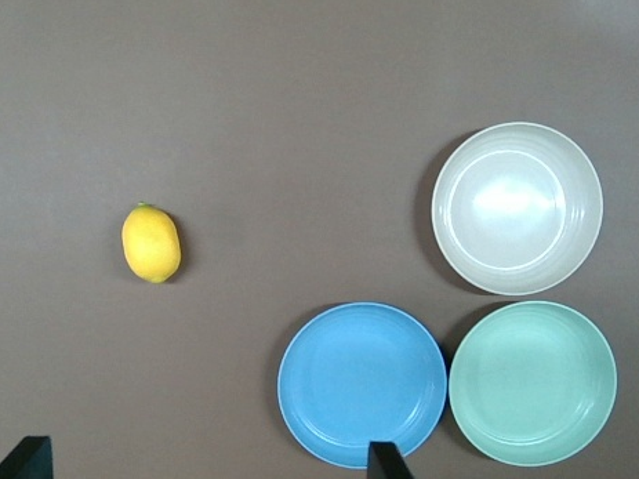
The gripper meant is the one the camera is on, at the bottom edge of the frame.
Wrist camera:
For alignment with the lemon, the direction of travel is left.
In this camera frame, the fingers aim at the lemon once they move up.
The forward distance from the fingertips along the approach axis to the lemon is 17 inches.
